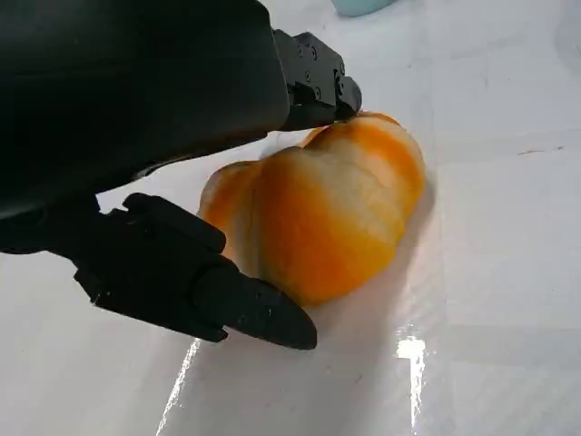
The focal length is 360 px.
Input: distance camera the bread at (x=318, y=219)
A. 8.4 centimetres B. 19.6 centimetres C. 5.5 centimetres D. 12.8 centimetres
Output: D.
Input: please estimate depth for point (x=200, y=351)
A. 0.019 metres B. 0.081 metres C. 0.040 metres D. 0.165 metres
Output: D.
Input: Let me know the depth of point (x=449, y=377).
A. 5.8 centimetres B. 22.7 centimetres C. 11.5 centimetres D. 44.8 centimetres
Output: C.
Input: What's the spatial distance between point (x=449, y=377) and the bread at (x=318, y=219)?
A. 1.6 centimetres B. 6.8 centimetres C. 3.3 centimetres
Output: B.
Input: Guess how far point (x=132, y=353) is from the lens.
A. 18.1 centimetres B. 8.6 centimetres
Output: A.
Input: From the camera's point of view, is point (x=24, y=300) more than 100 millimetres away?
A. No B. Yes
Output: B.
